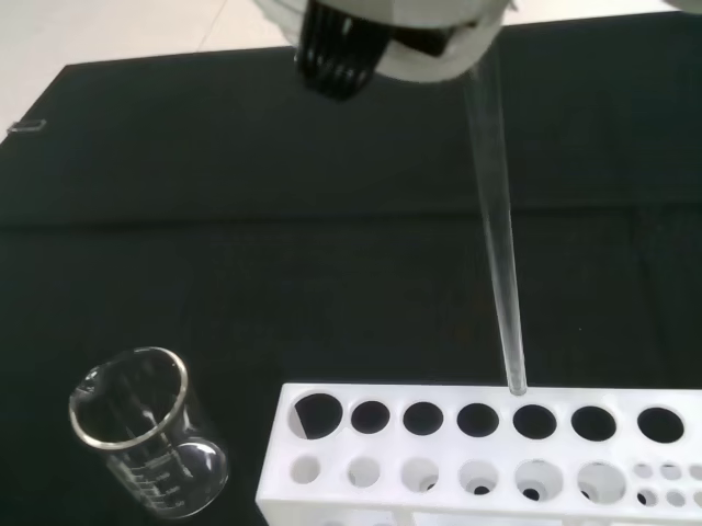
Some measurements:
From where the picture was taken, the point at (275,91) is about 79.5 cm away.
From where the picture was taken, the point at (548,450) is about 33.1 cm away.
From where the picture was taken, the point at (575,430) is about 34.5 cm away.
